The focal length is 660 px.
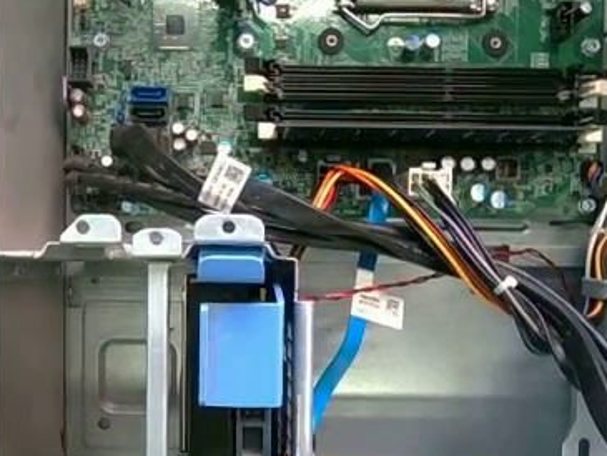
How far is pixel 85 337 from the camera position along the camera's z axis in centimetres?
30.6

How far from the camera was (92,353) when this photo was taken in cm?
30.6

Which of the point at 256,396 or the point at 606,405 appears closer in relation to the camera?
the point at 256,396

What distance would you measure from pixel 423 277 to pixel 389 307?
1.8 cm

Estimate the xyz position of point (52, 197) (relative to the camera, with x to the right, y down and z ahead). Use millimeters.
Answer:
(-107, -13, 274)

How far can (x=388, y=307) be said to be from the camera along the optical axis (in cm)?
26.9

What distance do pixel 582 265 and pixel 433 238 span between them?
0.345 feet

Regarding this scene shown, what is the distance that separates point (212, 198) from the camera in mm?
237

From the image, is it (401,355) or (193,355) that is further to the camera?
(401,355)

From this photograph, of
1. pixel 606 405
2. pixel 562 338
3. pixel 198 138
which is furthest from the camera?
pixel 198 138

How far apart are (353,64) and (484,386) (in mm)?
167

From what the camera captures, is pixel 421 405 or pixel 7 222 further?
pixel 421 405

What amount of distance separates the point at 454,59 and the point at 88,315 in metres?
0.21

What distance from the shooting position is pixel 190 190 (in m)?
0.24

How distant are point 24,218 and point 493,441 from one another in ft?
0.79

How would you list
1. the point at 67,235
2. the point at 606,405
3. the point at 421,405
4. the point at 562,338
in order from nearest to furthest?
1. the point at 67,235
2. the point at 606,405
3. the point at 562,338
4. the point at 421,405

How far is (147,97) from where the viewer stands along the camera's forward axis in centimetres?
29.5

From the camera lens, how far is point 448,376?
1.071ft

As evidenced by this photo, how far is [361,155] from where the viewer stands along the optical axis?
30.4cm

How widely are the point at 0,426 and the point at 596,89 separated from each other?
275mm

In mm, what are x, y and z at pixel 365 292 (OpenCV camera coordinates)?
(24, 26, 264)

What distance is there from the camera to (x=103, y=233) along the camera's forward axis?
158mm

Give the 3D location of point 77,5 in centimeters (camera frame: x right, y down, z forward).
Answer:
(-10.3, -10.0, 30.0)
